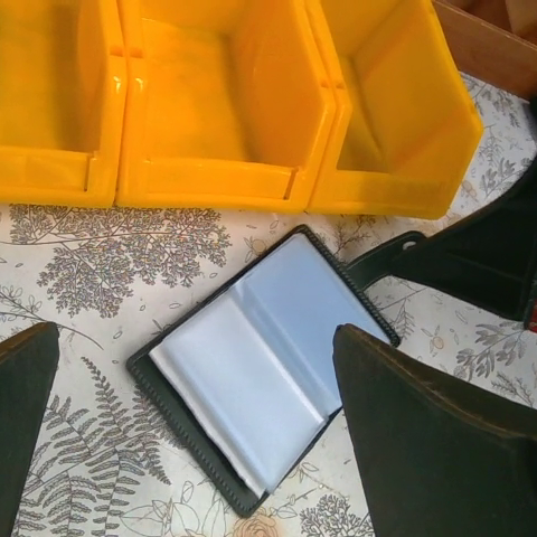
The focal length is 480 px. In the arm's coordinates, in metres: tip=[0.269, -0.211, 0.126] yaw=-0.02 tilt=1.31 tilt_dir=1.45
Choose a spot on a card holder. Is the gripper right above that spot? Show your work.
Card holder: at (153, 383)
Where the gripper would land: (119, 397)
Error right in the picture ≈ 0.017 m
Error up in the picture ≈ 0.008 m
Picture right, in the arm's axes = (cos(yaw), sin(yaw)) = (cos(-0.02), sin(-0.02)) = (1.000, -0.020)
Picture up, in the arm's axes = (-sin(yaw), cos(yaw)) = (0.020, 1.000)
Move = error right * picture right + error up * picture up = 0.017 * (1.000, -0.020) + 0.008 * (0.020, 1.000) = (0.017, 0.008) m
Target = tip + move = (0.269, -0.211) + (0.017, 0.008) = (0.286, -0.203) m
Length of the move = sqrt(0.017^2 + 0.008^2) = 0.019 m
Lined up (within 0.02 m)? 0.019 < 0.02, so yes
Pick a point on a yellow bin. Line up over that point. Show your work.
Yellow bin: at (25, 151)
Where the gripper would land: (119, 397)
Error right in the picture ≈ -0.064 m
Error up in the picture ≈ 0.107 m
Picture right, in the arm's axes = (cos(yaw), sin(yaw)) = (cos(-0.02), sin(-0.02)) = (1.000, -0.020)
Picture up, in the arm's axes = (-sin(yaw), cos(yaw)) = (0.020, 1.000)
Move = error right * picture right + error up * picture up = -0.064 * (1.000, -0.020) + 0.107 * (0.020, 1.000) = (-0.062, 0.108) m
Target = tip + move = (0.269, -0.211) + (-0.062, 0.108) = (0.207, -0.103) m
Length of the move = sqrt((-0.062)^2 + 0.108^2) = 0.125 m
Lined up before the move (within 0.02 m)? 0.125 >= 0.02, so no
